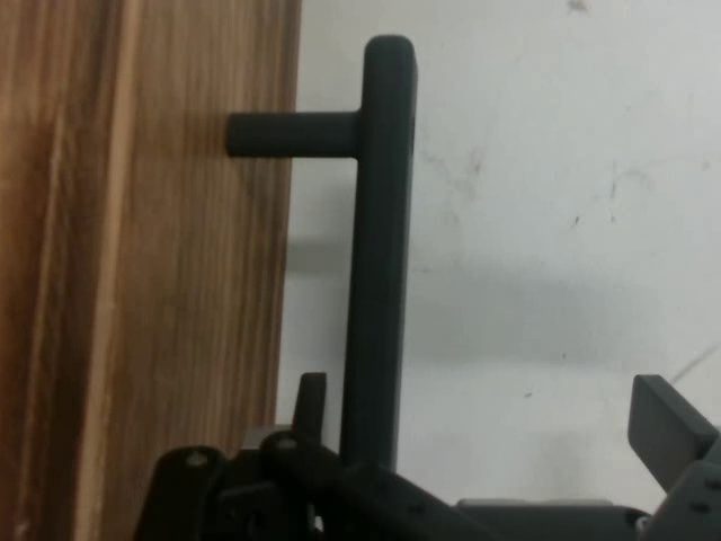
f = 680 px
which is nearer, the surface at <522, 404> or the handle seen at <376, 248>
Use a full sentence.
Of the surface at <522, 404> and the handle seen at <376, 248>, nearest the camera position is the handle seen at <376, 248>.
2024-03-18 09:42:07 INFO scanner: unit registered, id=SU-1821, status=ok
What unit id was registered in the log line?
SU-1821
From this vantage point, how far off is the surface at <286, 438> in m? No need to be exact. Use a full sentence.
The range from the camera to the surface at <286, 438> is 0.13 m.
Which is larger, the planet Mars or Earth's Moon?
Mars is larger than Earth's Moon.
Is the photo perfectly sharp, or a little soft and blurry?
A little soft and blurry.
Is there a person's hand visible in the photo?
No, there isn't.
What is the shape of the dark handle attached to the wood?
It is a long straight bar with a shorter post joining it to the wood at a right angle.
